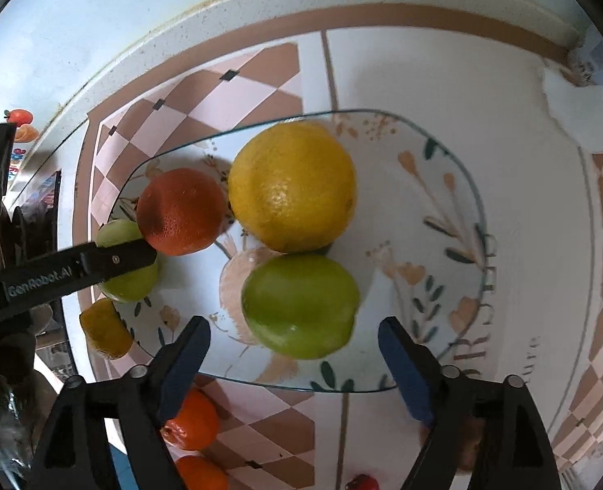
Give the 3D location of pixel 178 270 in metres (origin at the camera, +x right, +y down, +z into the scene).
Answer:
(-0.096, 0.020, 0.180)

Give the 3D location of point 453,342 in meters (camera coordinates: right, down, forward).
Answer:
(0.083, 0.052, 0.112)

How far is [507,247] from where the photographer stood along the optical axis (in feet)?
0.423

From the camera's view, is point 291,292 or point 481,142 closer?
point 291,292

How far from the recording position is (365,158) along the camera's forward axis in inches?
5.48

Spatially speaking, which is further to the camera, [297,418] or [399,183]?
[297,418]

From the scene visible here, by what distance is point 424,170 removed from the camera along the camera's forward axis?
0.412 feet

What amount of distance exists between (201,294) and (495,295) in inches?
8.24

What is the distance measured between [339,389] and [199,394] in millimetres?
124

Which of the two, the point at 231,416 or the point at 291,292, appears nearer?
the point at 291,292

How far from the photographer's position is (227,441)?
0.601 feet

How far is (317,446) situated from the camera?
0.530ft

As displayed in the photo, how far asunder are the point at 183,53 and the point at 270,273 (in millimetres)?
256

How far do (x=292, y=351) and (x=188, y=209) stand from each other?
8.8 centimetres

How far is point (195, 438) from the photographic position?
5.66 inches

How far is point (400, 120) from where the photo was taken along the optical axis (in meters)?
0.119

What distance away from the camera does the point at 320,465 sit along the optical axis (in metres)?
0.161

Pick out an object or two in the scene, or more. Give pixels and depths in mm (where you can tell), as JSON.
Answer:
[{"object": "white floral bowl", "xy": [418, 261], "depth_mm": 137}, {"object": "small red fruit", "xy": [361, 487]}, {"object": "white paper", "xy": [577, 113]}, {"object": "yellow lemon", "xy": [292, 187], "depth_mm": 97}]
